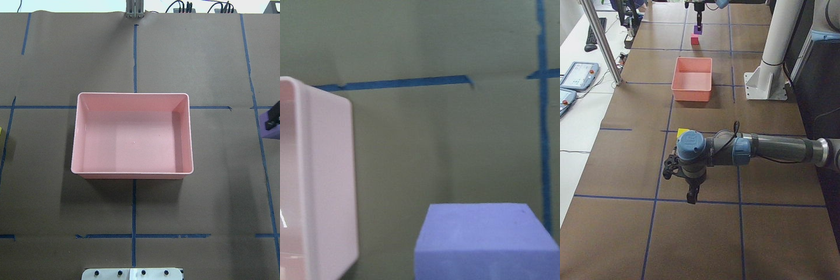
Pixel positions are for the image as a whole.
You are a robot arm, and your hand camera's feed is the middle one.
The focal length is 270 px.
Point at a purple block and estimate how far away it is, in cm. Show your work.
Pixel: (486, 242)
Edge pixels: (416, 241), (554, 241)
Span in the image = 554 - 416 = 138 px
Real span ≈ 6.8 cm
Distance = focal length × real span / span in the image = 270 × 6.8 / 138 = 13.3 cm
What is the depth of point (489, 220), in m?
0.152
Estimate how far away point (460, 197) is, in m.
0.342
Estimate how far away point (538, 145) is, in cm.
31.9
